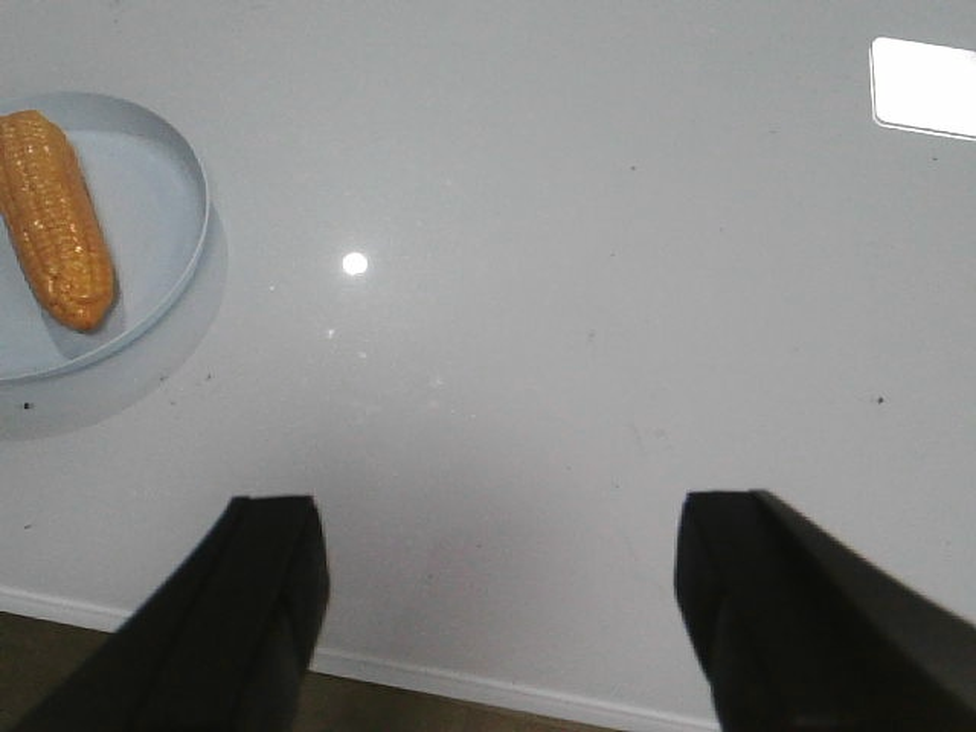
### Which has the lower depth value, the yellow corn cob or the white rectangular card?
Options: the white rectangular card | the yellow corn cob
the yellow corn cob

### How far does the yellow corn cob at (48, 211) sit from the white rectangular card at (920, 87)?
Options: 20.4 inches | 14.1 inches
20.4 inches

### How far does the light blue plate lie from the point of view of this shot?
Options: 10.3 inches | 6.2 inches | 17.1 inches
17.1 inches

